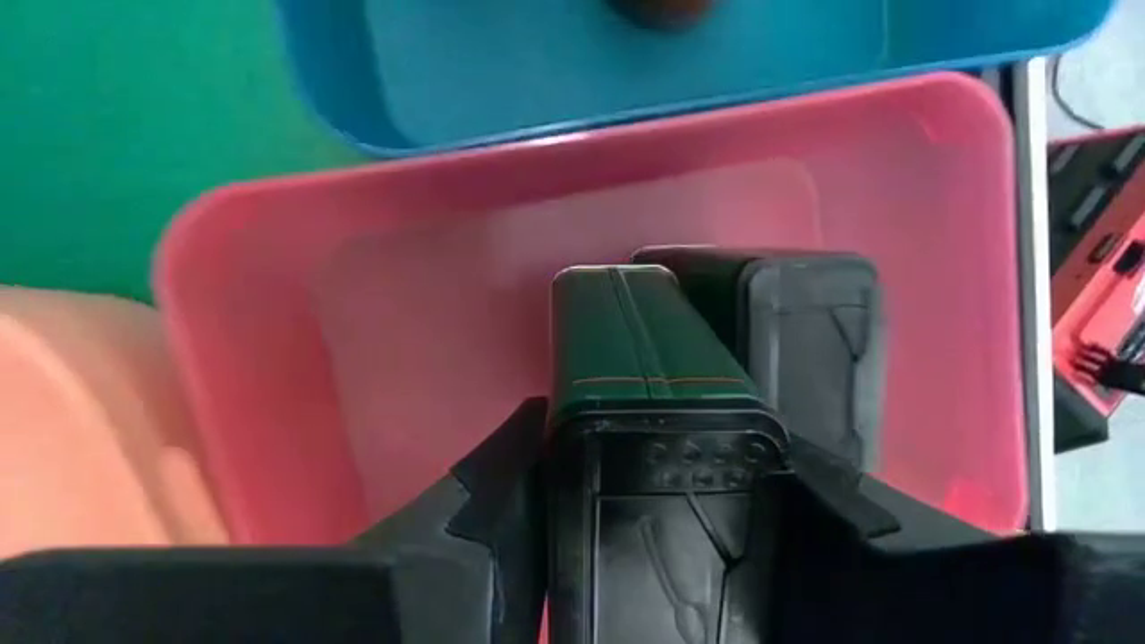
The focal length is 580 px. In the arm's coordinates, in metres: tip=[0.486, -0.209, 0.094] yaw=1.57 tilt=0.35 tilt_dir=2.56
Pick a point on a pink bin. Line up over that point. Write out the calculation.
Pink bin: pixel (358, 285)
Where the gripper would land: (632, 424)
Offset right in the picture ≈ -0.062 m
Offset up in the picture ≈ 0.025 m
Picture right, in the arm's axes = (cos(yaw), sin(yaw)) = (cos(1.57), sin(1.57)) = (0.001, 1.000)
Picture up, in the arm's axes = (-sin(yaw), cos(yaw)) = (-1.000, 0.001)
Move = offset right × picture right + offset up × picture up = -0.062 × (0.001, 1.000) + 0.025 × (-1.000, 0.001) = (-0.025, -0.062) m
Goal = tip + move = (0.486, -0.209) + (-0.025, -0.062) = (0.461, -0.271) m
Distance to move = √((-0.025)² + (-0.062)²) = 0.067 m
Lined up before moving (within 0.02 m)? 0.067 ≥ 0.02, so no
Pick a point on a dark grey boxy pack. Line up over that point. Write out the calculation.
Dark grey boxy pack: pixel (653, 358)
Where the gripper would land: (632, 424)
Offset right in the picture ≈ -0.003 m
Offset up in the picture ≈ 0.015 m
Picture right, in the arm's axes = (cos(yaw), sin(yaw)) = (cos(1.57), sin(1.57)) = (0.001, 1.000)
Picture up, in the arm's axes = (-sin(yaw), cos(yaw)) = (-1.000, 0.001)
Move = offset right × picture right + offset up × picture up = -0.003 × (0.001, 1.000) + 0.015 × (-1.000, 0.001) = (-0.015, -0.003) m
Goal = tip + move = (0.486, -0.209) + (-0.015, -0.003) = (0.471, -0.212) m
Distance to move = √((-0.015)² + (-0.003)²) = 0.015 m
Lined up before moving (within 0.02 m)? 0.015 < 0.02, so yes
